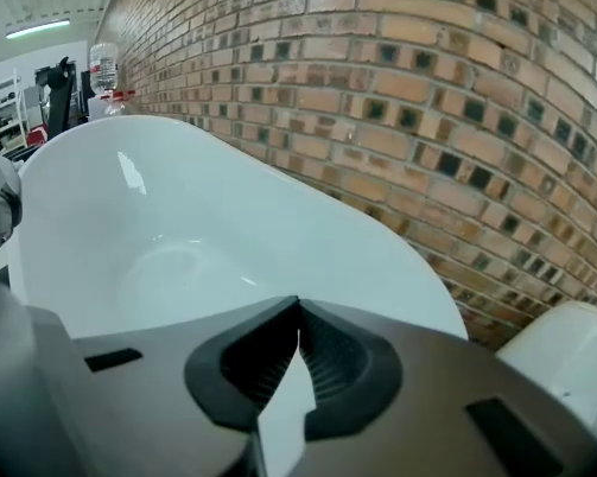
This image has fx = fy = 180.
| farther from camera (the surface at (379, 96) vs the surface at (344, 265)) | the surface at (344, 265) |
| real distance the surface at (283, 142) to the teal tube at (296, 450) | not in frame |
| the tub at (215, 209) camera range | 62.5 cm |
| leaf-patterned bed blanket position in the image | can't see any leaf-patterned bed blanket |
